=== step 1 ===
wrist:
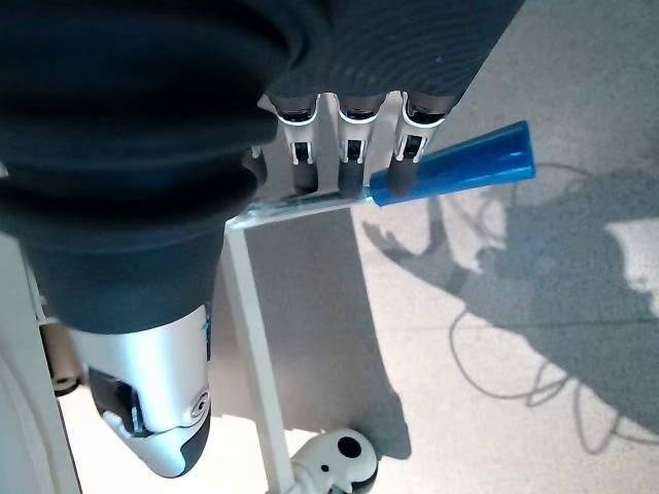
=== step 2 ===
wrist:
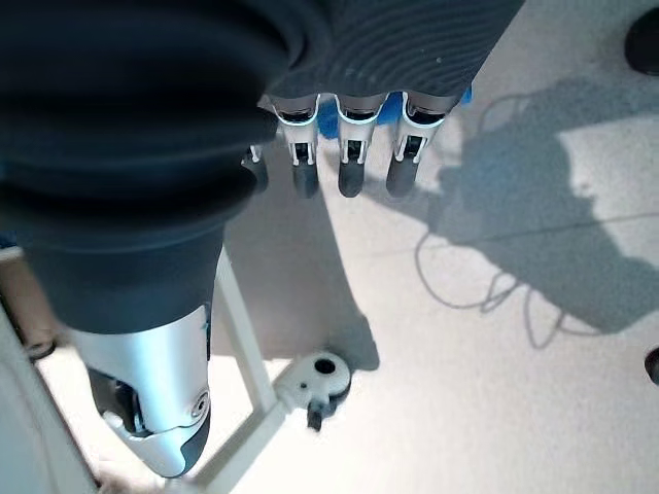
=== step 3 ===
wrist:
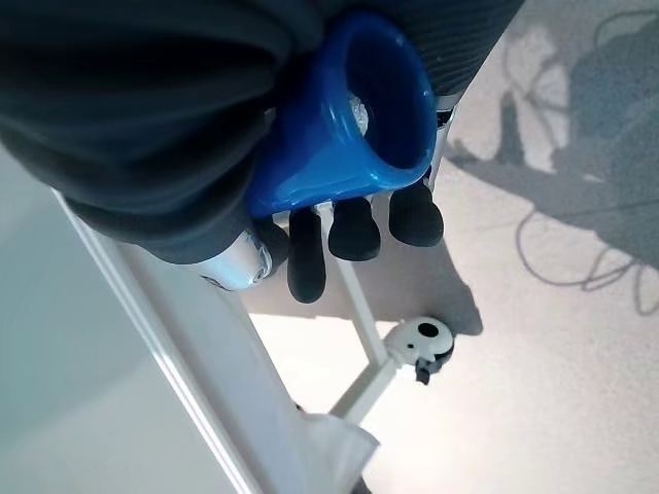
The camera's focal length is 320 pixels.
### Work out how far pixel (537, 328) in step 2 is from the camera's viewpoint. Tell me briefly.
The depth at pixel (537, 328) in step 2 is 46.9 centimeters.

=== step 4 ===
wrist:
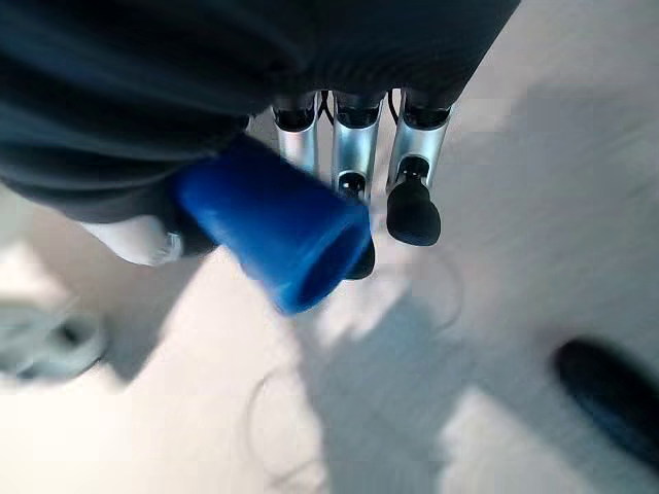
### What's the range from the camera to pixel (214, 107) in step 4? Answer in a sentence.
The distance between the lens and pixel (214, 107) in step 4 is 6.3 centimeters.

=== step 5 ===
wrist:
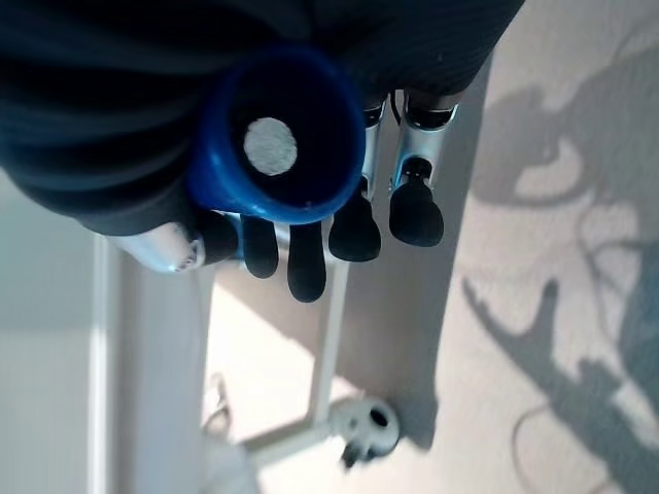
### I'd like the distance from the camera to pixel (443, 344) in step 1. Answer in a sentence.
Pixel (443, 344) in step 1 lies at roughly 48.5 centimeters from the camera.

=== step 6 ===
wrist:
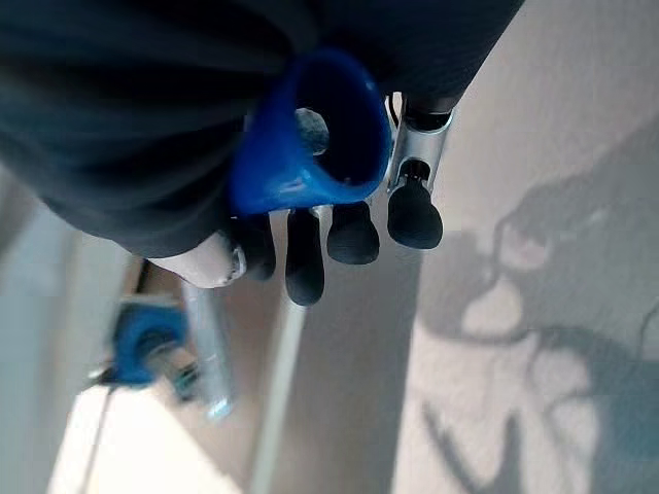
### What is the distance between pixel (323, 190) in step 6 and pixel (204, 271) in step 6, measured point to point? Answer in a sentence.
The straight-line distance between pixel (323, 190) in step 6 and pixel (204, 271) in step 6 is 4.6 centimeters.

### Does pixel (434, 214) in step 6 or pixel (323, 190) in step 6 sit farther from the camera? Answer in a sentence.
Comparing how far pixel (434, 214) in step 6 and pixel (323, 190) in step 6 are from the camera, the farther is pixel (434, 214) in step 6.

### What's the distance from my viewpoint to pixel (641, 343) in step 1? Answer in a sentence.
The camera sees pixel (641, 343) in step 1 at a depth of 37.8 centimeters.

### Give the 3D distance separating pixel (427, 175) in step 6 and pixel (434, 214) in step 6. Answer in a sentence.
Measured point to point, pixel (427, 175) in step 6 and pixel (434, 214) in step 6 are 1.9 centimeters apart.

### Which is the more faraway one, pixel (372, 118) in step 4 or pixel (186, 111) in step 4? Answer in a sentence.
Measured from the camera, the farther of pixel (372, 118) in step 4 and pixel (186, 111) in step 4 is pixel (372, 118) in step 4.

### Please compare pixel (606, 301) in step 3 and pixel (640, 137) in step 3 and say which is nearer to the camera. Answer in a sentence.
Measured from the camera, the closer of pixel (606, 301) in step 3 and pixel (640, 137) in step 3 is pixel (640, 137) in step 3.

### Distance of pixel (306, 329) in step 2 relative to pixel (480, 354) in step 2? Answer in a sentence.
A string stretched from pixel (480, 354) in step 2 to pixel (306, 329) in step 2 would measure 30.0 centimeters.

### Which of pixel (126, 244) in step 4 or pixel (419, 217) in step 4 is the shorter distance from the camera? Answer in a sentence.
From the camera's viewpoint, the closer of pixel (126, 244) in step 4 and pixel (419, 217) in step 4 is pixel (126, 244) in step 4.

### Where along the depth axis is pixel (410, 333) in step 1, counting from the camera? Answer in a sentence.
Pixel (410, 333) in step 1 lies at roughly 50.4 centimeters from the camera.

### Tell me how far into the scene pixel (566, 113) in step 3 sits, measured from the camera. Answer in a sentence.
Looking through the camera, pixel (566, 113) in step 3 is about 41.8 centimeters away.

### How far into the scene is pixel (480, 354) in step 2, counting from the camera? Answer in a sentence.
The range from the camera to pixel (480, 354) in step 2 is 51.4 centimeters.

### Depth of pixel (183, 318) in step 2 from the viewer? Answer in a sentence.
The image puts pixel (183, 318) in step 2 at a depth of 7.2 centimeters.

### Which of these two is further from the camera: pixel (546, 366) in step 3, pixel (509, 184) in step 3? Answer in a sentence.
As for pixel (546, 366) in step 3 and pixel (509, 184) in step 3, the farther away is pixel (546, 366) in step 3.

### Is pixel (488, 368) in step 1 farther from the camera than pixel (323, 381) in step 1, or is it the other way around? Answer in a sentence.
In terms of distance to the camera, between pixel (488, 368) in step 1 and pixel (323, 381) in step 1 the larger belongs to pixel (323, 381) in step 1.

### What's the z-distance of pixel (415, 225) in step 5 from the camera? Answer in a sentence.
The camera sees pixel (415, 225) in step 5 at a depth of 11.7 centimeters.

